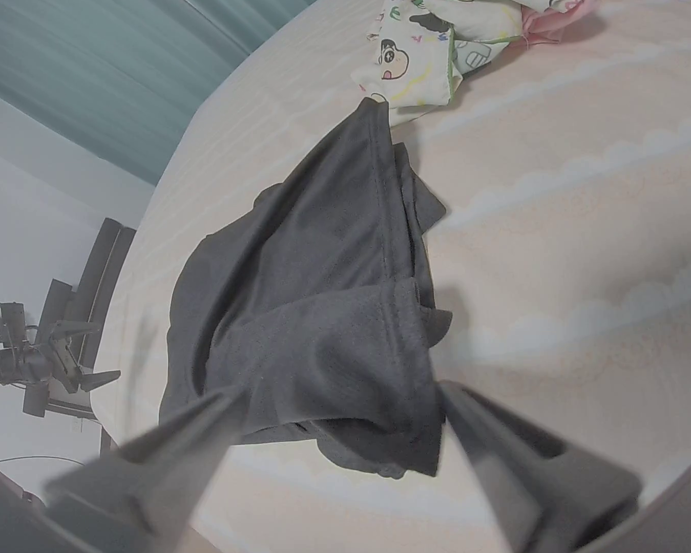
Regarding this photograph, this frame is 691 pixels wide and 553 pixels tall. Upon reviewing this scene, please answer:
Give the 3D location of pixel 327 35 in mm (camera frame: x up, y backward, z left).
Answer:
(478, -405, 33)

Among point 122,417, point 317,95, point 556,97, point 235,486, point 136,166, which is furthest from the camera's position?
point 136,166

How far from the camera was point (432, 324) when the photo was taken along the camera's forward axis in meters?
0.13

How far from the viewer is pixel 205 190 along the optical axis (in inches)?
17.30

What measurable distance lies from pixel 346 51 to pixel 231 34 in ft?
4.34

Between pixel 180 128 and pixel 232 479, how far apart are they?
214.6 centimetres

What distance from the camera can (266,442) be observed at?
0.17 meters

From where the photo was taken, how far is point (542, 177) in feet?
0.40

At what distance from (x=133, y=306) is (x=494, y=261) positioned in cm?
67.7

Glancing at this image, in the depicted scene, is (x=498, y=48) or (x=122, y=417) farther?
(x=122, y=417)

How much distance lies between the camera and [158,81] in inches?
46.05

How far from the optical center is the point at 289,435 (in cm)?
15.5

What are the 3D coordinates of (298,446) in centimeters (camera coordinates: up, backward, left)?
(-11.1, -15.6, 2.9)

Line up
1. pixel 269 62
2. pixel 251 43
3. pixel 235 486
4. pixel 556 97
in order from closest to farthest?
1. pixel 556 97
2. pixel 235 486
3. pixel 269 62
4. pixel 251 43

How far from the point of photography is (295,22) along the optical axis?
26.84 inches

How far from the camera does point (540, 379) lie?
0.322 feet

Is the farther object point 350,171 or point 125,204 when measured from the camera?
point 125,204

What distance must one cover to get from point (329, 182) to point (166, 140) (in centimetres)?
219.1

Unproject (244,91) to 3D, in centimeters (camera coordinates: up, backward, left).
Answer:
(49.5, -58.8, 27.2)

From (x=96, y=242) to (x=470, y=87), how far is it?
2.55m

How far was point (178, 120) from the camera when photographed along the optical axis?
147.2 cm

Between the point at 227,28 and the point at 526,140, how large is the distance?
65.04 inches

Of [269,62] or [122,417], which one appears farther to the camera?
[269,62]
